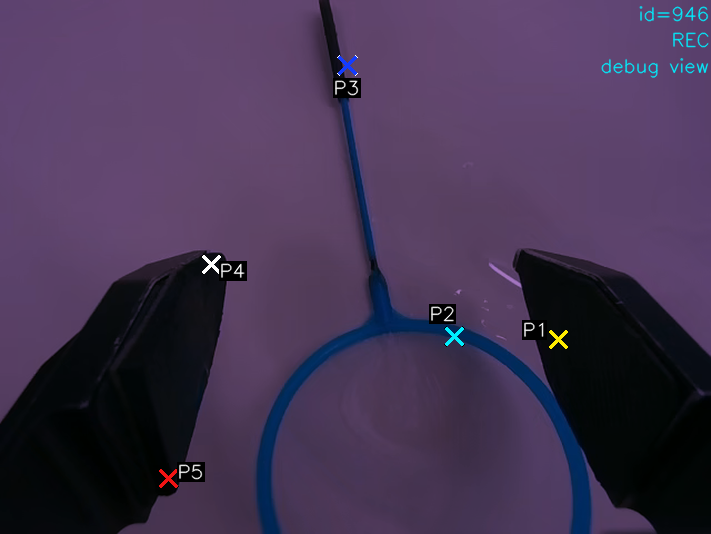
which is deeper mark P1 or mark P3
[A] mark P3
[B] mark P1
[A]

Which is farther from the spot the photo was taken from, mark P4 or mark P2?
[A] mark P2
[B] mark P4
[A]

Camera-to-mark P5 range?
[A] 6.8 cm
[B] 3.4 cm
[A]

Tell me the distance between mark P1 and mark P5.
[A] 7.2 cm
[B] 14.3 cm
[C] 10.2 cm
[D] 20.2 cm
[A]

